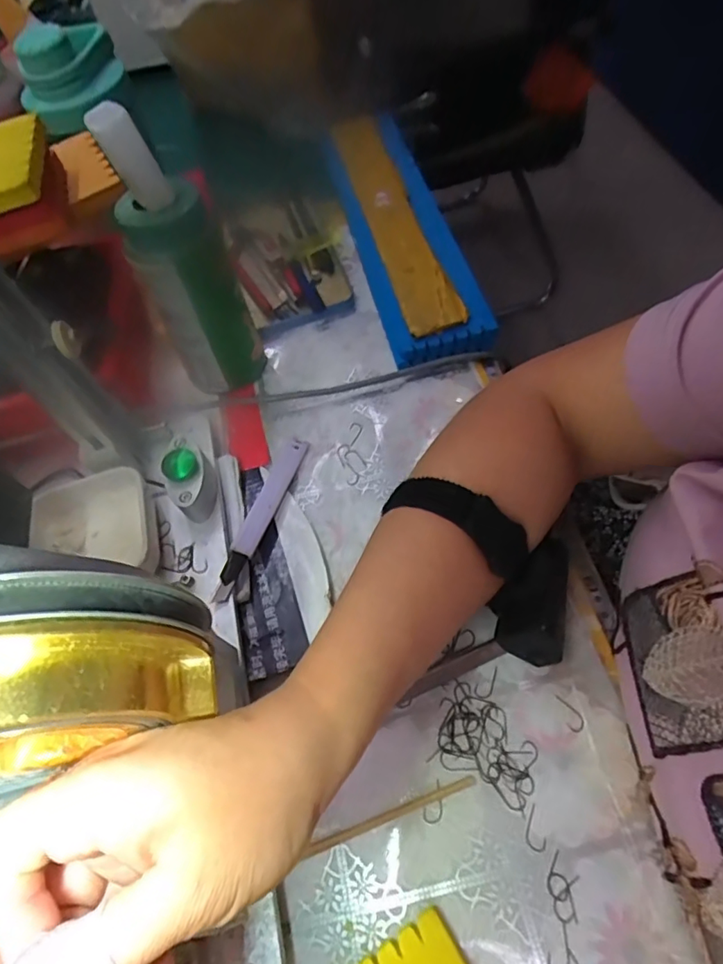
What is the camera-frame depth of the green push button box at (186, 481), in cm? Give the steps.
Edge pixels: (193, 443), (193, 522)
Real size across the view ≈ 5.4 cm
Size in pixels = 522 - 443 = 79 px
Focal length ≈ 540 px
Distance from the camera = focal length · real size / size in pixels = 540 · 5.4 / 79 = 36.9 cm
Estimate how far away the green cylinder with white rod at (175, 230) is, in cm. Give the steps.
Edge pixels: (106, 100), (234, 391)
Real size across the view ≈ 21.9 cm
Size in pixels = √((234 - 106)² + (391 - 100)²) = 318 px
Distance from the camera = focal length · real size / size in pixels = 540 · 21.9 / 318 = 37.2 cm
